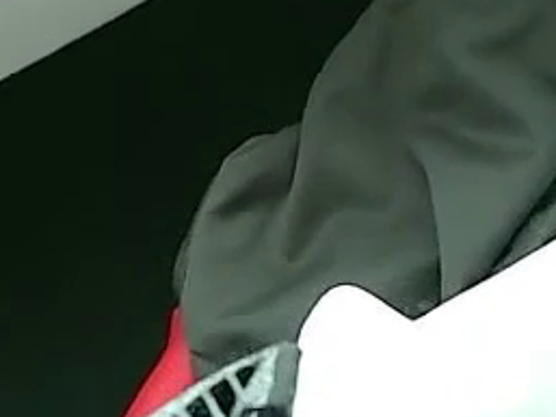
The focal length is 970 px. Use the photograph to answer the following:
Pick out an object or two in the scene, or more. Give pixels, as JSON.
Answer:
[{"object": "grey shirt", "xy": [414, 137]}]

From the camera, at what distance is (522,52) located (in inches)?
18.78

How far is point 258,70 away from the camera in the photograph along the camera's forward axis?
24.42 inches

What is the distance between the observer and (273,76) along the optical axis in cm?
60.8

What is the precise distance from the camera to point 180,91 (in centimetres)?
66.4
